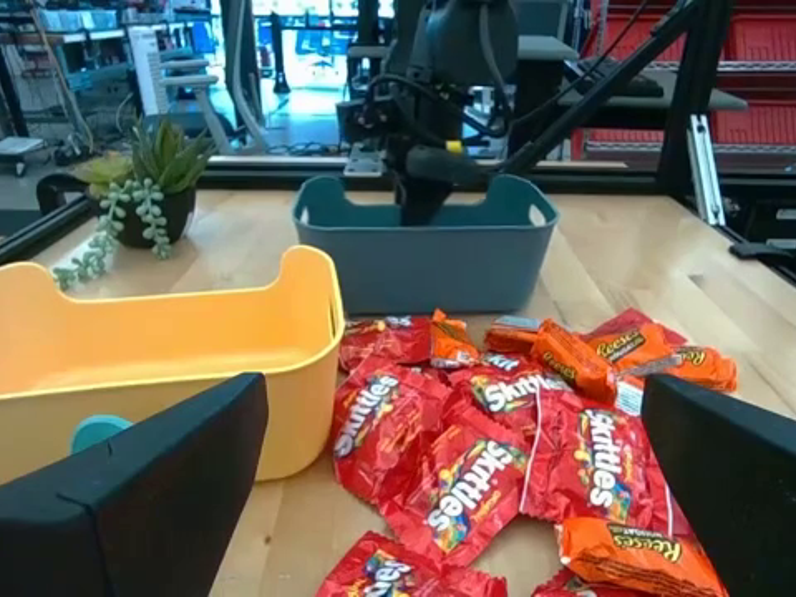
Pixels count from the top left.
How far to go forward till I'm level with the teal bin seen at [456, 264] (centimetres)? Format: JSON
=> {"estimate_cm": 29.3}
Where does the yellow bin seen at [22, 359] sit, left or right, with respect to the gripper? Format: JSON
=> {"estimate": "left"}
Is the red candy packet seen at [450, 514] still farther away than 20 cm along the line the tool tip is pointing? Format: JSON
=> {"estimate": false}
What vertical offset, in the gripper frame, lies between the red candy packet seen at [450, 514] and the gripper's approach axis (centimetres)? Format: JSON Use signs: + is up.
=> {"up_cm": -12.2}
